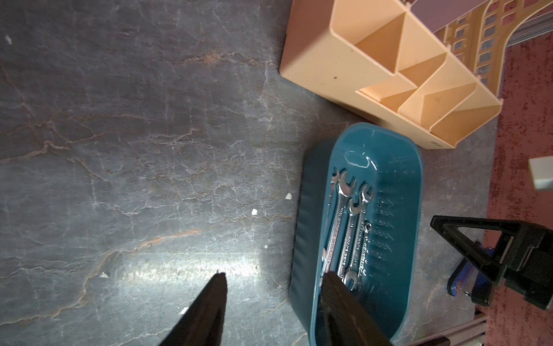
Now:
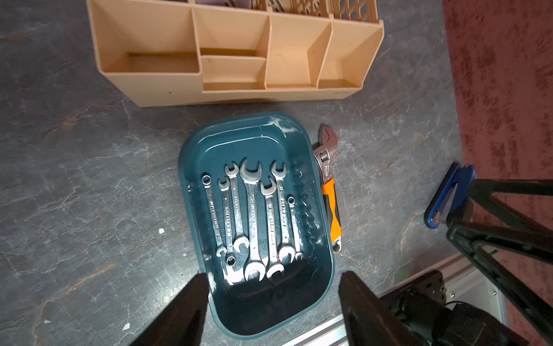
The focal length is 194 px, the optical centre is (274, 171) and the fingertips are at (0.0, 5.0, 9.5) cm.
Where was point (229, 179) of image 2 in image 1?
[331, 184]
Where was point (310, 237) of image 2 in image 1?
[377, 270]
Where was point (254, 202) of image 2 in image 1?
[341, 216]
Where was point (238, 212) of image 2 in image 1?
[327, 220]
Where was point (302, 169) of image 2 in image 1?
[391, 201]
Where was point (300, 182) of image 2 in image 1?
[382, 212]
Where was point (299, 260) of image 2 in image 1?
[357, 290]
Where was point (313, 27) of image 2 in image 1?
[459, 79]
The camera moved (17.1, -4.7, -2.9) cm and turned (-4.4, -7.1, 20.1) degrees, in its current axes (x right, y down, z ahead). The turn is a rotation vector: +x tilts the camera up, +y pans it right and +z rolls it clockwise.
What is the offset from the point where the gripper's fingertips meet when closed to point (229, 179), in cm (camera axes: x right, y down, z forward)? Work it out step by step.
In image 1: (331, 184)
Lens distortion: small
With the camera's turn undone = (331, 184) rotated by (4.4, 7.1, -20.1) degrees = (356, 144)
Disparity in x = 356 - 229 = 127 px
Pixels from centre = 356 - 274 = 82 px
Depth = (focal length * move right - pixels from centre * move ahead) / disparity = (194 * 17.1 - 82 * (-2.9)) / 127 = (3317.4 - (-237.8)) / 127 = 3555.2 / 127 = 28.0 cm
Right of the camera = (x - centre x) * depth / focal length = (229 - 274) * 28.0 / 194 = -6.5 cm
Down from the camera = (y - centre y) * depth / focal length = (179 - 171) * 28.0 / 194 = 1.2 cm
Offset = (right, down, depth) - fingertips = (-6.5, 1.2, 28.0) - (0.0, 5.0, 9.5) = (-6.5, -3.8, 18.5) cm
Between the fingers? no
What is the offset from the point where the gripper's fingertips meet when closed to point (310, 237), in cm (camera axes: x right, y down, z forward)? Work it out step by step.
In image 1: (377, 270)
Lens distortion: small
With the camera's turn undone = (377, 270) rotated by (4.4, 7.1, -20.1) degrees = (434, 212)
Disparity in x = 434 - 310 = 124 px
Pixels from centre = 434 - 274 = 160 px
Depth = (focal length * move right - pixels from centre * move ahead) / disparity = (194 * 17.1 - 160 * (-2.9)) / 124 = (3317.4 - (-464)) / 124 = 3781.4 / 124 = 30.5 cm
Right of the camera ≈ 5.7 cm
Down from the camera ≈ 9.8 cm
Offset = (right, down, depth) - fingertips = (5.7, 9.8, 30.5) - (0.0, 5.0, 9.5) = (5.7, 4.8, 21.0) cm
Between the fingers? no
